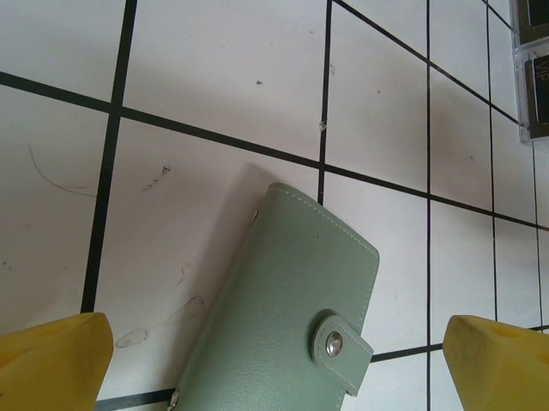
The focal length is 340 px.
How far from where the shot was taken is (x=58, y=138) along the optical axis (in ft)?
0.36

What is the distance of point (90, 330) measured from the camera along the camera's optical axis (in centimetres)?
8.5

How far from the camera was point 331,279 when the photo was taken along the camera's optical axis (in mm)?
149

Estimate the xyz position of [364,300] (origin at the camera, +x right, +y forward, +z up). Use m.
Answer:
(0.043, 0.161, -0.044)

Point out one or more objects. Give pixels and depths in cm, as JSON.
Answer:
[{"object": "card holder", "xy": [287, 321], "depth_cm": 13.5}]

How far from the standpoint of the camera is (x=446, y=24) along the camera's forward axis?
267 millimetres

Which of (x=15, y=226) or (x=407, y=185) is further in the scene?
(x=407, y=185)

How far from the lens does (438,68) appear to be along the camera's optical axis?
25.4 cm

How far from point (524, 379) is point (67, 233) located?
0.13 meters

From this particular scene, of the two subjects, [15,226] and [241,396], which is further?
[241,396]

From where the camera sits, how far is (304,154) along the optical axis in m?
0.17

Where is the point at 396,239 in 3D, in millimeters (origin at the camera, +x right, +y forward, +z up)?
(76, 207, -19)

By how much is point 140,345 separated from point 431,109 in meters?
0.24

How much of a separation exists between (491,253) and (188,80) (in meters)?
0.28

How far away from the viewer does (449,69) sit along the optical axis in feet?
0.86

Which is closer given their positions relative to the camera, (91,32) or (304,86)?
(91,32)

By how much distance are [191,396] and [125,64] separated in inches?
4.78

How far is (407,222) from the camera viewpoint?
0.704ft
